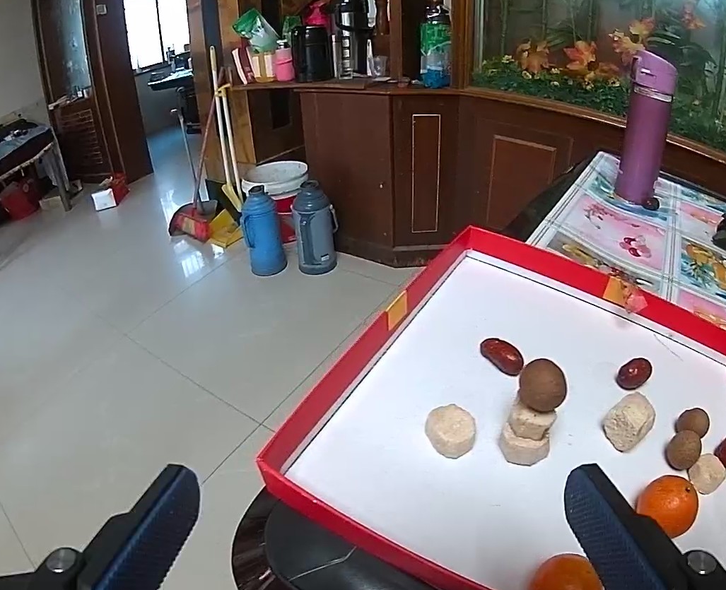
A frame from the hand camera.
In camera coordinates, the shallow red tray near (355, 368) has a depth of 0.25 meters.
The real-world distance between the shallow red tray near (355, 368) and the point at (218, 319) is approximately 1.45 meters.
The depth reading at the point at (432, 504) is 0.19 meters.
